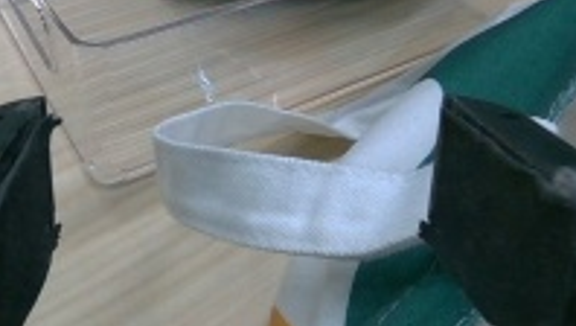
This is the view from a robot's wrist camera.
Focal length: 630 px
How far back from the lens is the spot at x=379, y=237? [centimeters] Just the number.
Answer:
15.3
If you measured from the camera, how much farther would the spot at x=109, y=211 be than the spot at x=149, y=45? [centimeters] Just the number.
Answer:
4.0
What's the distance from my viewpoint to the spot at x=10, y=292? [centimeters] Just the number.
Answer:
7.7
depth of the spot at x=77, y=109
[centimeters] Just the number.
Answer:
23.3
the spot at x=231, y=91 further from lens than the spot at x=510, y=315
(yes/no)
Answer:
Yes.
How far are the spot at x=379, y=237 and the spot at x=109, y=211 from each other? [centimeters] Just the number.
Answer:
14.1
